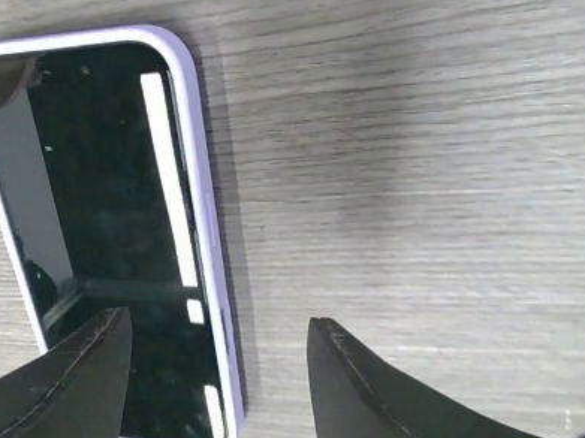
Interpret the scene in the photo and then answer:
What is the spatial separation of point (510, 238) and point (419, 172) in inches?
1.24

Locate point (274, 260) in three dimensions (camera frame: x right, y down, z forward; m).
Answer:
(-0.006, 0.013, 0.187)

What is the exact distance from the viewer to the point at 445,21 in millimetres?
152

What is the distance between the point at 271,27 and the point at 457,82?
5.0 centimetres

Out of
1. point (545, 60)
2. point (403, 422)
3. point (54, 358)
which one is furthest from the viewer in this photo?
point (545, 60)

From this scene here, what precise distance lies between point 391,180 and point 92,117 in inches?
3.46

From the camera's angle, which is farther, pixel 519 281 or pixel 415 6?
pixel 519 281

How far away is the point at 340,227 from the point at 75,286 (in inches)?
3.61

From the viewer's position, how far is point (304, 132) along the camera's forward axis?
6.67 inches

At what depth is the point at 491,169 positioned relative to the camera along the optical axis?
0.537 ft

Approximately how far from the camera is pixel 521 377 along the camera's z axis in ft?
0.611

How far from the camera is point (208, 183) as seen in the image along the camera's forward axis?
0.174 metres

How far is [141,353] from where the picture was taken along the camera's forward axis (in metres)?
0.199

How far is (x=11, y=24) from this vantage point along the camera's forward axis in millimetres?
173

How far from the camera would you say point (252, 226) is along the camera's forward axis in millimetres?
184

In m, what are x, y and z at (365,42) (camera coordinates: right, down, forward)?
(0.019, -0.045, 0.158)

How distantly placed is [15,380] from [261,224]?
0.338 ft

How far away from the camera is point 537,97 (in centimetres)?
15.5

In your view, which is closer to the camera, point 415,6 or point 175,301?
point 415,6

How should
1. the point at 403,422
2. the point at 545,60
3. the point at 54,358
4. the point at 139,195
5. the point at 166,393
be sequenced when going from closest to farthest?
1. the point at 403,422
2. the point at 54,358
3. the point at 545,60
4. the point at 139,195
5. the point at 166,393

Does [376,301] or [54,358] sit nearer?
[54,358]

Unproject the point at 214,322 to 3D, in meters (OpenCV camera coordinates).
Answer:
(-0.025, 0.033, 0.186)
